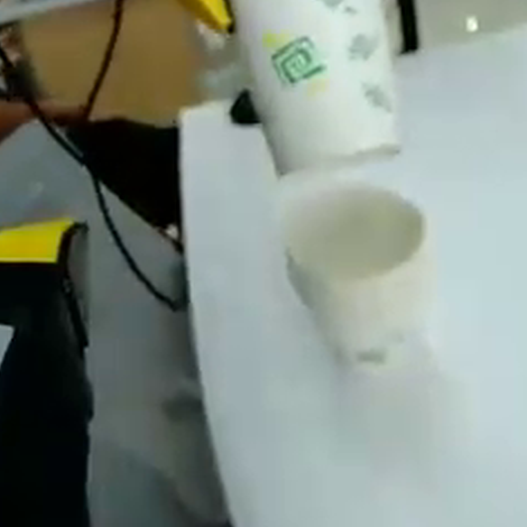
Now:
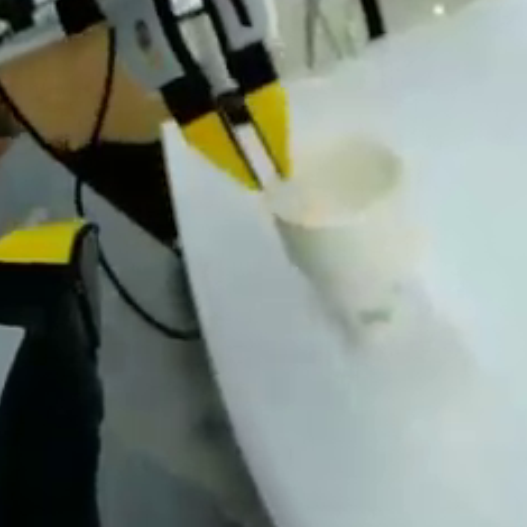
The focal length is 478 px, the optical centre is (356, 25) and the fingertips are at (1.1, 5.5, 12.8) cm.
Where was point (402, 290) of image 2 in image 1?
[403, 338]
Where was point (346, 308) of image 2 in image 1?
[343, 345]
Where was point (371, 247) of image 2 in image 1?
[376, 296]
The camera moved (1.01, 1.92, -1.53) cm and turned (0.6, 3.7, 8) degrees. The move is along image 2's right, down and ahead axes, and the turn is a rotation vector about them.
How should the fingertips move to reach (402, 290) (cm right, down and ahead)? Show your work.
In image 1: (403, 338)
Lens distortion: too large to triangulate
Depth by eye ~ 28.8 cm
Right of the camera ~ 3.1 cm
Down from the camera ~ 18.1 cm
Offset = (right, down, depth) - fingertips = (3.1, 18.1, 28.8) - (1.1, 5.5, 12.8) = (2.0, 12.6, 16.0) cm
Between the fingers? no
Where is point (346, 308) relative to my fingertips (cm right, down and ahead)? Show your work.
In image 1: (343, 345)
Lens distortion: too large to triangulate
Depth by eye ~ 23.6 cm
Right of the camera ~ -0.6 cm
Down from the camera ~ 16.0 cm
Offset = (right, down, depth) - fingertips = (-0.6, 16.0, 23.6) - (1.1, 5.5, 12.8) = (-1.7, 10.5, 10.8) cm
Between the fingers? no
